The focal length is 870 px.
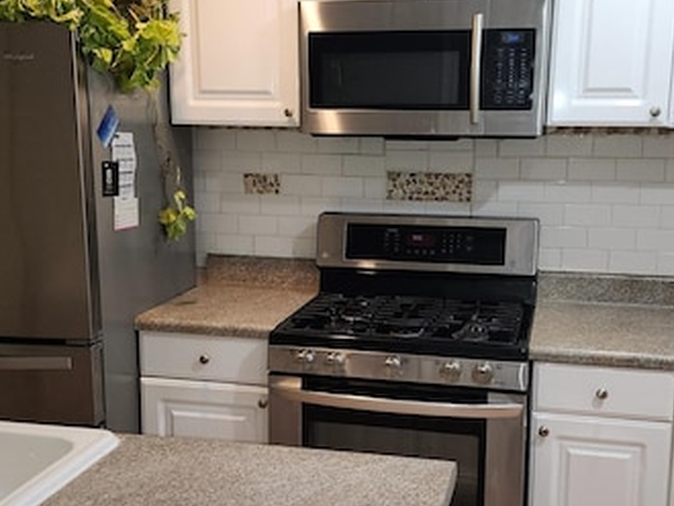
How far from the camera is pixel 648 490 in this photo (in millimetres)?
2353

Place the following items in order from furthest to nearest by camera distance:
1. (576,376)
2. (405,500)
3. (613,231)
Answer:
1. (613,231)
2. (576,376)
3. (405,500)

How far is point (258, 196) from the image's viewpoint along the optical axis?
10.2 ft

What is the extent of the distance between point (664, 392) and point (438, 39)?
1160 mm

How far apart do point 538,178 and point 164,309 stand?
4.22 ft

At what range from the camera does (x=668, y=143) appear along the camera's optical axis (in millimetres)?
2751

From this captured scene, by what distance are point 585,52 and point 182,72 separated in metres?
1.23

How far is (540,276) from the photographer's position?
2.90 metres

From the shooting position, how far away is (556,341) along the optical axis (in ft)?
7.84

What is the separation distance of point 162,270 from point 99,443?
1375 millimetres

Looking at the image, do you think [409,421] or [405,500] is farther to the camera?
[409,421]

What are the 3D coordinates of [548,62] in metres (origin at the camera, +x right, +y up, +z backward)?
(0.60, 0.54, -2.50)

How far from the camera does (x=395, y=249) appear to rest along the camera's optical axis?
2.92 metres

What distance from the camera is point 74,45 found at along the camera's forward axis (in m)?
2.28

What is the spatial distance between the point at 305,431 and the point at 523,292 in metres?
0.87

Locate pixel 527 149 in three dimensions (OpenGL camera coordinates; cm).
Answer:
(63, 34, -287)

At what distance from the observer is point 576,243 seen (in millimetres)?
2872

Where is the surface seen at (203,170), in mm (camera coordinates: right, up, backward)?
(-482, 296, -3153)

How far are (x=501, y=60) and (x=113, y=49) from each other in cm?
107

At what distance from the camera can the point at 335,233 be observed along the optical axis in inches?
117

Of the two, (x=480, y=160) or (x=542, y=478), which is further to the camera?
(x=480, y=160)

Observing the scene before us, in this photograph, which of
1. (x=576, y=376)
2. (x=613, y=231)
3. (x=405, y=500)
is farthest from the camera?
(x=613, y=231)

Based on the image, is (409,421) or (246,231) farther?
(246,231)
